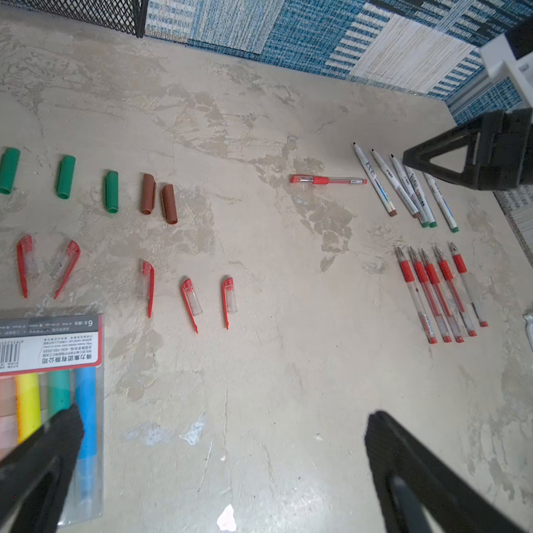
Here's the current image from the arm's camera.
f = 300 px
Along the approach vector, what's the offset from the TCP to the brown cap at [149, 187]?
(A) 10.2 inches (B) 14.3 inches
A
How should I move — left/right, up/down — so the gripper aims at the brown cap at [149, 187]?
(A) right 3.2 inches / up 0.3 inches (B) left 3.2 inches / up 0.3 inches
B
